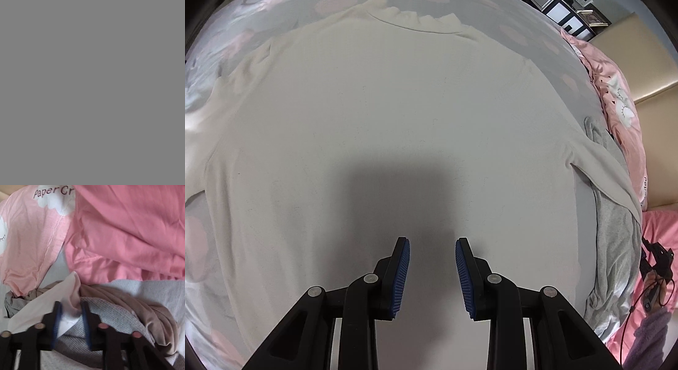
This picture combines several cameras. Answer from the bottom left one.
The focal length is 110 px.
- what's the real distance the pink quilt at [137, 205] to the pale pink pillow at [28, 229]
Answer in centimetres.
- Around 24.2 centimetres.
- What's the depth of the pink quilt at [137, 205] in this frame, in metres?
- It's roughly 0.094 metres from the lens.
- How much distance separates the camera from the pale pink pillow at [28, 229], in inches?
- Around 8.9 inches.
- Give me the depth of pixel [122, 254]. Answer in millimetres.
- About 141 millimetres.
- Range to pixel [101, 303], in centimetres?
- Around 13.1 centimetres.
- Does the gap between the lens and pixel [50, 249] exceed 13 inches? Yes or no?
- No.
